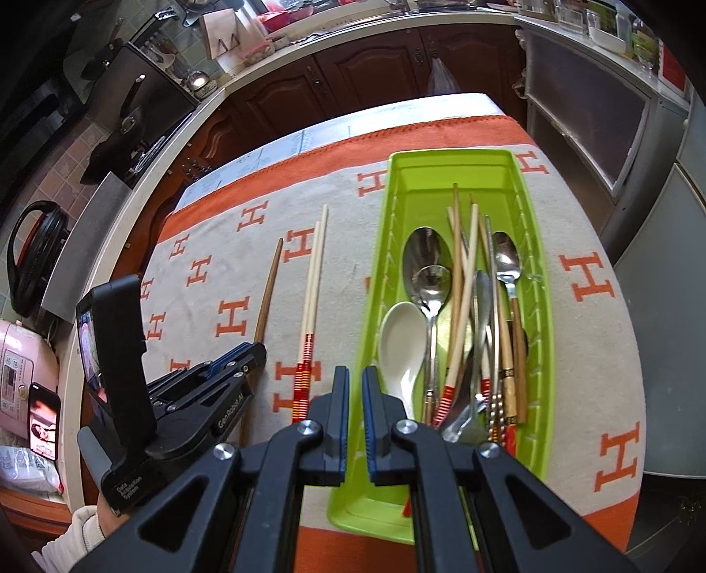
Tell me the distance from the camera to the green utensil tray located at 536,247. Reply in plain English.
Answer:
The camera sees the green utensil tray located at 536,247 at a depth of 5.9 inches.
Depth-wise, the spot at pixel 413,210 or the white ladle spoon located at 399,340: which comes first? Reply in plain English.
Answer:
Between the spot at pixel 413,210 and the white ladle spoon located at 399,340, the one closer to the camera is the white ladle spoon located at 399,340.
How far off is the spot at pixel 144,323 from whoever took this picture? Reply in plain English.
Answer:
The z-distance from the camera to the spot at pixel 144,323 is 13.5 inches.
Could you check which is nearer to the camera, the spot at pixel 252,414 or the spot at pixel 360,97? Reply in plain English.
Answer:
Of the spot at pixel 252,414 and the spot at pixel 360,97, the lower depth value goes to the spot at pixel 252,414.
Say the depth of the spot at pixel 222,274. Reply in plain English.
Answer:
From the viewpoint of this photo, the spot at pixel 222,274 is 12.1 inches away.
Tell me the distance from the camera to the spot at pixel 413,212. Reply in plain English.
Answer:
Seen from the camera, the spot at pixel 413,212 lies at a depth of 9.6 inches.
How far is the spot at pixel 454,359 from where the picture was taken? Reply in plain English.
Answer:
The depth of the spot at pixel 454,359 is 6.3 inches.
